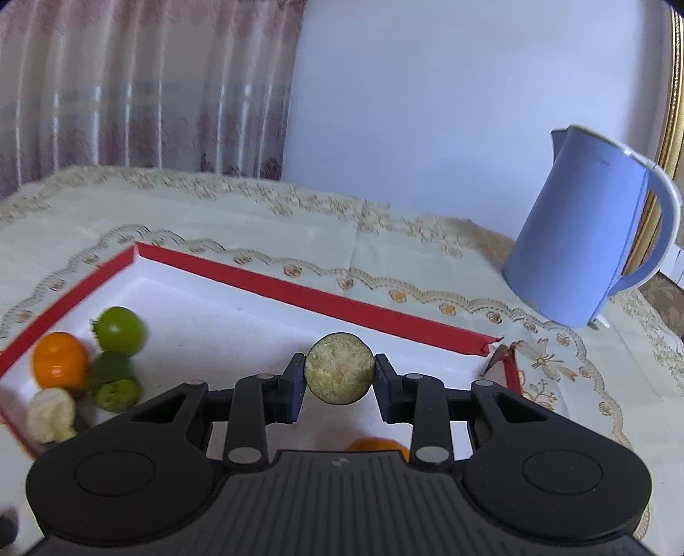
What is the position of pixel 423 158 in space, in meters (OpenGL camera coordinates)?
(0.254, 0.386, -0.897)

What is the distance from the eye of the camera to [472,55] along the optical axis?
2.217 feet

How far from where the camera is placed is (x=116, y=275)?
21.4 centimetres

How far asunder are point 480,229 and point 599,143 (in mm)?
276

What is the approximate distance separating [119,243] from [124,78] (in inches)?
26.45

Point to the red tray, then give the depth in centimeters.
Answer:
(299, 294), 22.2 centimeters

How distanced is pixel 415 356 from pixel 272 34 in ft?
3.805

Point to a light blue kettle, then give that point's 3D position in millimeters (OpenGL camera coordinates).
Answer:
[586, 240], at (269, 49, -272)

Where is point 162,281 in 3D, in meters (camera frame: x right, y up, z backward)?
(-0.148, 0.003, -0.237)

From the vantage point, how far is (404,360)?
0.718ft

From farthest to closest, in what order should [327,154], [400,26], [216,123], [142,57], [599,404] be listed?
[327,154] > [216,123] > [400,26] > [142,57] > [599,404]

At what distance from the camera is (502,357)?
0.201 metres

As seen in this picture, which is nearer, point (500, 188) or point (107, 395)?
point (107, 395)

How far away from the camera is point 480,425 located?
0.073 metres

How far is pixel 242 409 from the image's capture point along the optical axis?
0.242ft

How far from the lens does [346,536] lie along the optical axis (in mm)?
37

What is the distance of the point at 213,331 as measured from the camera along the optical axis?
8.33 inches

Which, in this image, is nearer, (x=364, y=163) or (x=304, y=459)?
(x=304, y=459)

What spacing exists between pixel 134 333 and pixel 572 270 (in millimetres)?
409
